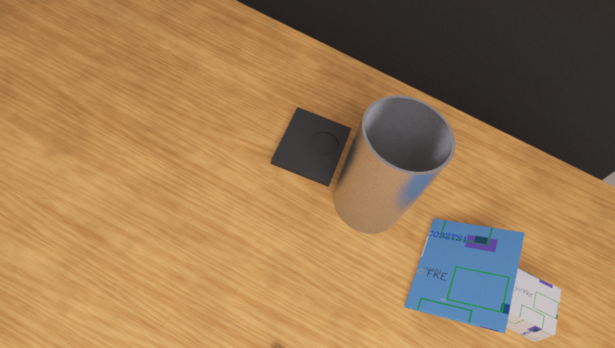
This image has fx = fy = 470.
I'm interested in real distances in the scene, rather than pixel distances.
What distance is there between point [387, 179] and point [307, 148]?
around 19.5 cm

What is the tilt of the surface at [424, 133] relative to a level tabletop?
around 89 deg

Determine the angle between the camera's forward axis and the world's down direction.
around 33 deg

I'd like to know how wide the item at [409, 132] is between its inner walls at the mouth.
around 10.3 cm

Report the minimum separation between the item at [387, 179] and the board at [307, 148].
around 0.9 cm

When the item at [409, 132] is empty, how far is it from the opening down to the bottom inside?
around 16.7 cm

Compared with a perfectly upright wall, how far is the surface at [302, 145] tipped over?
around 90 deg

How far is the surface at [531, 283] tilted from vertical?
around 90 deg

